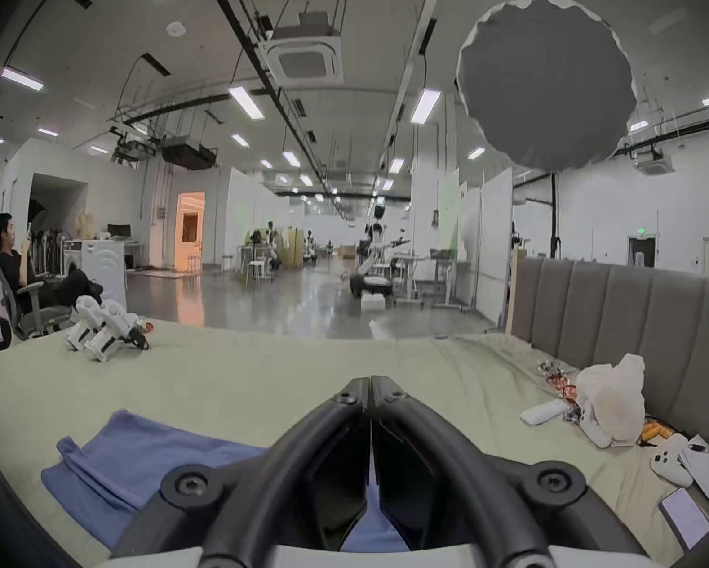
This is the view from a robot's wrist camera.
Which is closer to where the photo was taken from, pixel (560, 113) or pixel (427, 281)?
pixel (560, 113)
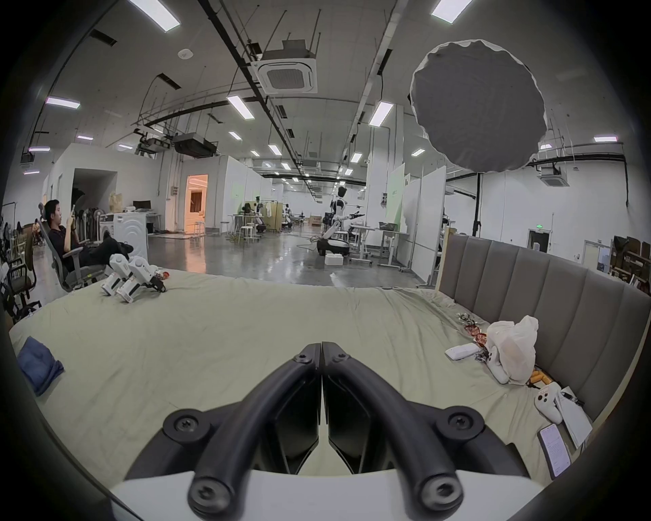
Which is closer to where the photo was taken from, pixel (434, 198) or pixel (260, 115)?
pixel (434, 198)
